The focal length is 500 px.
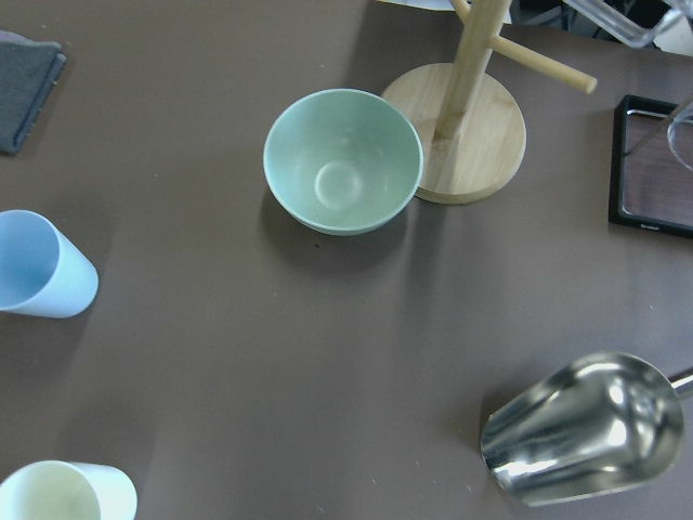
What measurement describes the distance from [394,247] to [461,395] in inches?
5.53

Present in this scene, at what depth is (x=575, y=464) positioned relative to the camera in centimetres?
38.2

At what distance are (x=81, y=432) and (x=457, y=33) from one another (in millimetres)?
520

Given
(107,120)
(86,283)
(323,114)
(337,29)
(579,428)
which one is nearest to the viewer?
(579,428)

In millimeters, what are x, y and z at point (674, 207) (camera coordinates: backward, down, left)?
(-465, -47, -304)

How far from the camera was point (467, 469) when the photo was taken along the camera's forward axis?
400 mm

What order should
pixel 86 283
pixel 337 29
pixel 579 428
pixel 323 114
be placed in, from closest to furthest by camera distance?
pixel 579 428 < pixel 86 283 < pixel 323 114 < pixel 337 29

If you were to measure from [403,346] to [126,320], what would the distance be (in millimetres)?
241

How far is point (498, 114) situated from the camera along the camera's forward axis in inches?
19.16

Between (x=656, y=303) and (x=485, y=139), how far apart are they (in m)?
0.213

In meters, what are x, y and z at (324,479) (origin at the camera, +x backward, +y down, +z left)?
(-0.396, 0.175, 0.019)

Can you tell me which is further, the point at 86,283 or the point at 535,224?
the point at 535,224

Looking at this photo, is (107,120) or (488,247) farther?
(107,120)

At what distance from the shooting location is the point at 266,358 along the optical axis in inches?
16.73

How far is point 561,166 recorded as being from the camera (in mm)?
483

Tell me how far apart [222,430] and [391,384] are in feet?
0.470

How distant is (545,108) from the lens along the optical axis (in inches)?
19.79

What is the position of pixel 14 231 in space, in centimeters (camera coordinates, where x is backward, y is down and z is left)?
(-39.2, -2.1, 26.2)

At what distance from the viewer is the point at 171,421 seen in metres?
0.408

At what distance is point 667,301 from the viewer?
1.456 feet

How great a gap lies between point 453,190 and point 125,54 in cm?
36.5

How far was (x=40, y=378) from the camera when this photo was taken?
1.372ft

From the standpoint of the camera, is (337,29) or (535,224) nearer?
(535,224)
